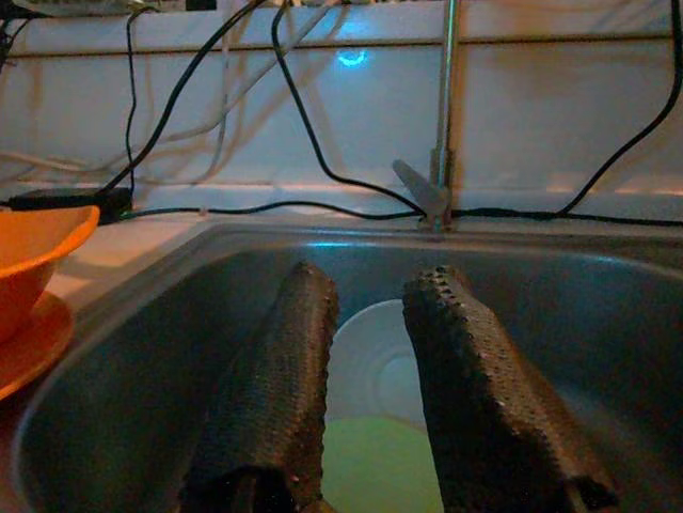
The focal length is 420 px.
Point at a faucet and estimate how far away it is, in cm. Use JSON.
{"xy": [432, 192], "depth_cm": 44.8}
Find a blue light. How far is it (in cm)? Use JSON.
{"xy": [349, 58], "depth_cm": 48.9}
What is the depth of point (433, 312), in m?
0.082
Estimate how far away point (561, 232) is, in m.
0.477
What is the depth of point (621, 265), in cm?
41.6
